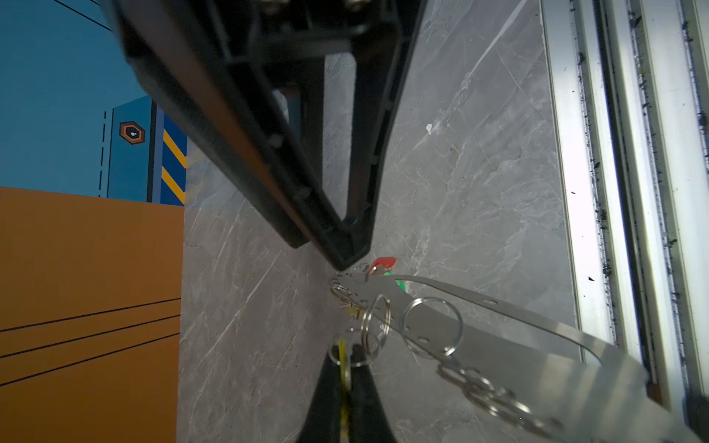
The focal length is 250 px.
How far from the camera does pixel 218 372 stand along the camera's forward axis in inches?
19.35

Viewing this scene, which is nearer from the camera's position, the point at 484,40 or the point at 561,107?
the point at 561,107

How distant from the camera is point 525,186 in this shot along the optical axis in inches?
10.28

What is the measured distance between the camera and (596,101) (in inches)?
9.86

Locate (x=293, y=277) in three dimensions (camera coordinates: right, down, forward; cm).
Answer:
(-8.6, 9.4, 41.3)

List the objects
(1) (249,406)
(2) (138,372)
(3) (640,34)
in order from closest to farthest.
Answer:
(3) (640,34) < (1) (249,406) < (2) (138,372)

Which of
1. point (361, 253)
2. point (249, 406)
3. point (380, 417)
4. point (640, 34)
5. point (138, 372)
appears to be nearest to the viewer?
point (380, 417)

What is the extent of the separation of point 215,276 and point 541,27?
62.6 cm

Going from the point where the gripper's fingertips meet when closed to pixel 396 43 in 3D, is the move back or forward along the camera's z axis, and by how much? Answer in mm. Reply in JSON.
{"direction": "back", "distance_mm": 28}

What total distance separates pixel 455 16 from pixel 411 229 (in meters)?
0.255

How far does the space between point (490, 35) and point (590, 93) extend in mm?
119

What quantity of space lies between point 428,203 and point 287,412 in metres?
0.377

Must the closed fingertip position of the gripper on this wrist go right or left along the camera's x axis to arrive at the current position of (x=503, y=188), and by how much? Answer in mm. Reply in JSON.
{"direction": "right", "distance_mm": 173}

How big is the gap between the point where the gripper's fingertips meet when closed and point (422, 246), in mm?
238

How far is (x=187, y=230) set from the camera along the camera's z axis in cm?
58.9

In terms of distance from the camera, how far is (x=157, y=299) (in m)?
0.543

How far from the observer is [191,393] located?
0.532 metres

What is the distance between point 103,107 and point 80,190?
162 millimetres

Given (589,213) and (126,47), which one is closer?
(126,47)

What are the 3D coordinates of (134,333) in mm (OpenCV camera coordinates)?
(-428, 221, 505)

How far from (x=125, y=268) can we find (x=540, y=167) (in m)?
0.703

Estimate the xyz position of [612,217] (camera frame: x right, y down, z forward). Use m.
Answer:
(0.257, 0.000, 0.239)

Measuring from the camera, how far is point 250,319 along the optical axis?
1.498 ft

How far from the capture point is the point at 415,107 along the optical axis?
329 millimetres

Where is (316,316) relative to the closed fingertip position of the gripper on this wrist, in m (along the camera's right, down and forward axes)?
(-0.045, 0.093, 0.289)

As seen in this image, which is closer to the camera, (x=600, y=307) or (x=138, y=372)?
(x=600, y=307)

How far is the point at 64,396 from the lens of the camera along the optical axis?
417 mm
